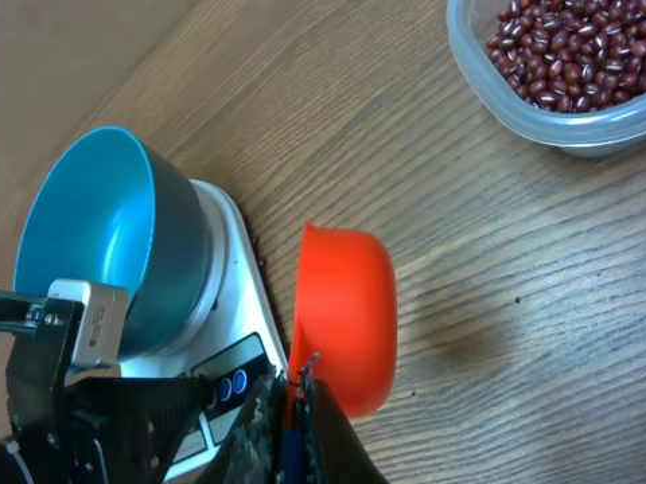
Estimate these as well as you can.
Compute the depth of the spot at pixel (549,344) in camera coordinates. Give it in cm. 21.9 cm.
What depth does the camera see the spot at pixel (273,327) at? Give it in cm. 29.1 cm.
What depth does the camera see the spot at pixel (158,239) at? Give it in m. 0.242 m.
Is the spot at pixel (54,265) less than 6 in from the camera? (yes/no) No.
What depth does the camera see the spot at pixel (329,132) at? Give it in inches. 12.6 in.
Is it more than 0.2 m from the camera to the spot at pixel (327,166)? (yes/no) Yes.
